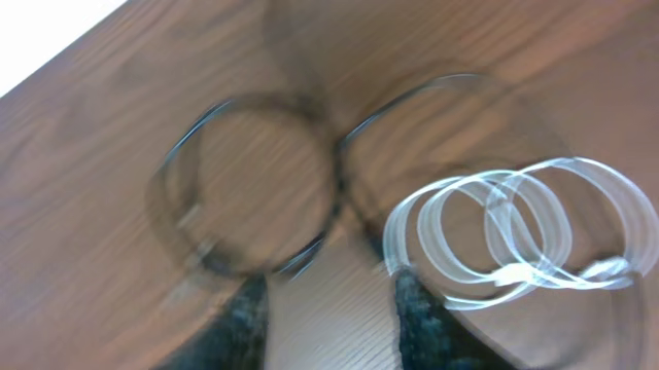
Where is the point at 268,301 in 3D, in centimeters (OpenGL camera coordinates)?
(-5.2, -10.6, -29.8)

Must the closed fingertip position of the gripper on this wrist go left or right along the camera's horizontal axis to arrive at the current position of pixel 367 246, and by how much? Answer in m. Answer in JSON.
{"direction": "right", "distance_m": 0.035}

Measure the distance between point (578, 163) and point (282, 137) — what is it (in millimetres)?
253

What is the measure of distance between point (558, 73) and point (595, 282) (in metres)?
0.174

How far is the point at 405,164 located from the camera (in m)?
0.295

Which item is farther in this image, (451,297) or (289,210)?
(289,210)

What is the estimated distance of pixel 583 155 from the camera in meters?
0.271

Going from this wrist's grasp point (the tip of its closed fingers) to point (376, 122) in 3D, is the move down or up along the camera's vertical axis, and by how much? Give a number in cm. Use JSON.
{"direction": "up", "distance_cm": 9.0}

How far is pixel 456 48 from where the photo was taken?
0.302 meters

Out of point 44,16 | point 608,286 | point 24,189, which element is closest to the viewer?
point 608,286

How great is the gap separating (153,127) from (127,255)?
13.1 centimetres

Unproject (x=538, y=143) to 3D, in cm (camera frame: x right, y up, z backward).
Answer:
(17.8, 3.4, -27.9)

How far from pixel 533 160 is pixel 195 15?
0.359m

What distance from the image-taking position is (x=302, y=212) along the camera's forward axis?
30.5 cm

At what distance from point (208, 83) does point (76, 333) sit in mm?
279

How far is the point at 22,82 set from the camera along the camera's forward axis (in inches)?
14.82

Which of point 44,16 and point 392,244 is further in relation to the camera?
point 44,16

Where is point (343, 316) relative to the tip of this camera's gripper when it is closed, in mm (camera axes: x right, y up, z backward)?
(15, -79, -191)

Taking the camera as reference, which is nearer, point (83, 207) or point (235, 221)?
point (235, 221)

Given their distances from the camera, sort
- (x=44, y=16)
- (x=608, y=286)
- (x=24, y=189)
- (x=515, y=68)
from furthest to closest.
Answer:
(x=24, y=189), (x=44, y=16), (x=515, y=68), (x=608, y=286)

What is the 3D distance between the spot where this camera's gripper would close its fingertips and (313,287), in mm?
207

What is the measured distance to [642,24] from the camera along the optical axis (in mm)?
279

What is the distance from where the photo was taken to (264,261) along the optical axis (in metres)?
0.304

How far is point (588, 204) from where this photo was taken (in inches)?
10.43

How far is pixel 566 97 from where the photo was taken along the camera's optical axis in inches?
11.04

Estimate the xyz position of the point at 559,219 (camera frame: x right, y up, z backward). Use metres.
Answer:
(0.188, -0.029, -0.267)

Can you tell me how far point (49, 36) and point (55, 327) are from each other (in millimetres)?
300
